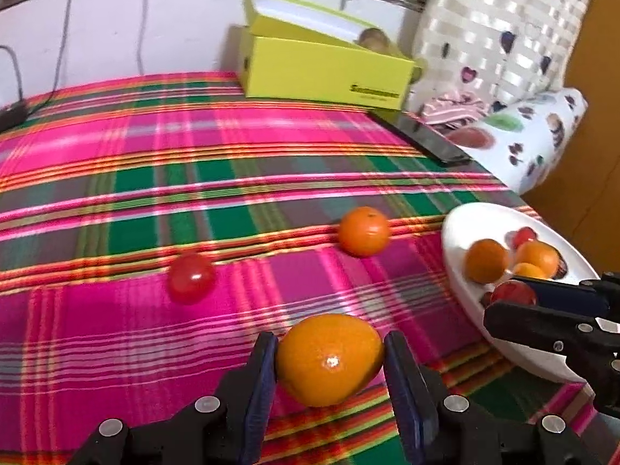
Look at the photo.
- To push the small tomato at (190, 277) aside, should the gripper travel along the left or right part of the frame?
- Left.
- Cropping steadily from the right border, which object starts losing pixels first: the tangerine at (363, 231) or the small tomato at (190, 277)?
- The tangerine.
